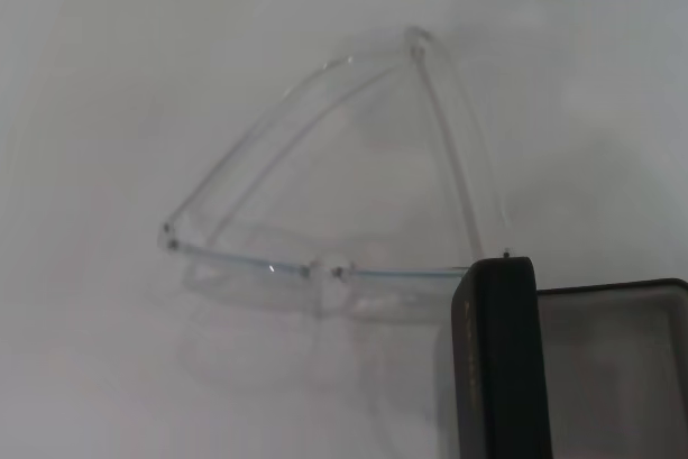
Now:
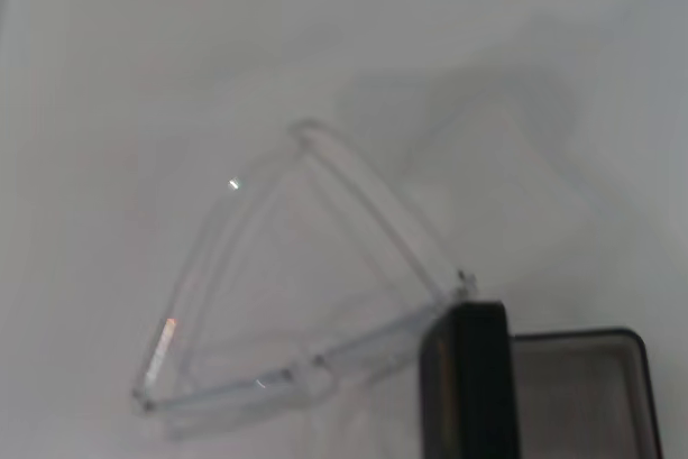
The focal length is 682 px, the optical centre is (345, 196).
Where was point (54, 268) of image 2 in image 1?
[52, 143]
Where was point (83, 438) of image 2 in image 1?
[80, 306]
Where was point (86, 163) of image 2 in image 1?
[87, 40]
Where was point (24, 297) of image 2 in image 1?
[21, 171]
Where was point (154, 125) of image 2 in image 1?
[158, 4]
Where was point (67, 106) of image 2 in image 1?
out of view
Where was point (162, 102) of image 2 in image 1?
out of view
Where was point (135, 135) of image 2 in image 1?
[138, 14]
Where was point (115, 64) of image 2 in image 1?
out of view
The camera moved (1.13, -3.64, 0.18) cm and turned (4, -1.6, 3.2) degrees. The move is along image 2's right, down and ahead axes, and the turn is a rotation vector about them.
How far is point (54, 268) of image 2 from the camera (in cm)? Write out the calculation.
Same point in image 1: (52, 143)
Lens distortion: small
Without the rotation = (52, 143) rotated by (-4, 1.6, -3.2) degrees = (74, 207)
Parallax in y = 207 − 268 = -61 px
Pixels from centre = 207 − 196 = 11 px
Depth = (focal length × move down − pixels from centre × move ahead) / parallax = (682 × (-3.64) − 11 × 0.18) / (-61) = (-2482.48 − 1.98) / (-61) = -2484.46 / (-61) = 40.7 cm
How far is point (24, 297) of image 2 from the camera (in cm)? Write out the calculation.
Same point in image 1: (21, 171)
Lens distortion: small
Without the rotation = (21, 171) rotated by (-4, 1.6, -3.2) degrees = (44, 236)
Parallax in y = 236 − 297 = -61 px
Pixels from centre = 236 − 196 = 40 px
Depth = (focal length × move down − pixels from centre × move ahead) / parallax = (682 × (-3.64) − 40 × 0.18) / (-61) = (-2482.48 − 7.2) / (-61) = -2489.68 / (-61) = 40.8 cm
